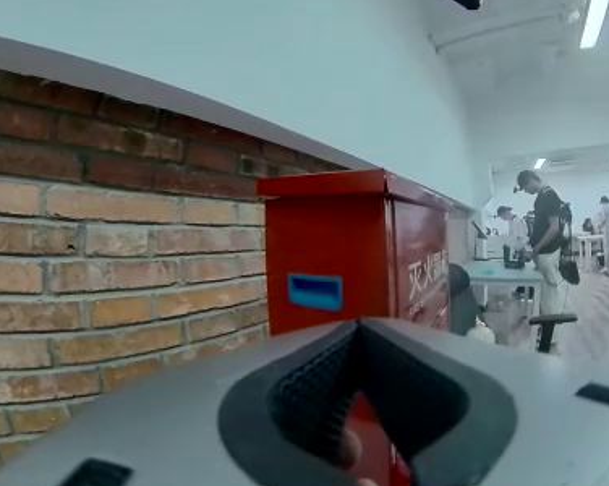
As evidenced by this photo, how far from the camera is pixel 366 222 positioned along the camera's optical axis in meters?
0.24

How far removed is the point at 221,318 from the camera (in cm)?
52.7

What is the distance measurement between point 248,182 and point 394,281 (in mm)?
425

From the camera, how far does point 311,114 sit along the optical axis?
1.643 ft

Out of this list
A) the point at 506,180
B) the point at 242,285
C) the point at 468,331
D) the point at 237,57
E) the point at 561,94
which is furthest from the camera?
the point at 506,180

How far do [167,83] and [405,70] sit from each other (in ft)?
3.60

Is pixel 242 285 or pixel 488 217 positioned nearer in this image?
pixel 242 285

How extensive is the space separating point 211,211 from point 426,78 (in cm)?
147.6

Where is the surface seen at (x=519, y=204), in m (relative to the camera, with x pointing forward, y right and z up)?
(2.598, 2.996, 0.433)

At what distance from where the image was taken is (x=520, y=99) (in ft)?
5.98

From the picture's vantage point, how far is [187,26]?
0.29m

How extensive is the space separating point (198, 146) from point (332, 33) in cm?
48.4

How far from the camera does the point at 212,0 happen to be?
0.30 m

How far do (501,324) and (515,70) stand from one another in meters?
3.10

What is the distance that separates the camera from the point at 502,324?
2.46 m

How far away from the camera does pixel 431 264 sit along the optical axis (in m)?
0.35

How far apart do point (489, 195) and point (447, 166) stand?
198.3 cm

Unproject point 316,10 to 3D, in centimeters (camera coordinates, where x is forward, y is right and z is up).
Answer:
(47.5, 0.2, 60.8)

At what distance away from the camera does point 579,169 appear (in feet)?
6.95

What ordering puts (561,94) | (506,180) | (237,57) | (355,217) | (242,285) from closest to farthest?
(355,217)
(237,57)
(242,285)
(561,94)
(506,180)

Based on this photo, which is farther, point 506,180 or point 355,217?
point 506,180

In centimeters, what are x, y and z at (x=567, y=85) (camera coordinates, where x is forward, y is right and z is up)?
(136.3, 288.2, 167.4)

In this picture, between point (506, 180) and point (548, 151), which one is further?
point (506, 180)
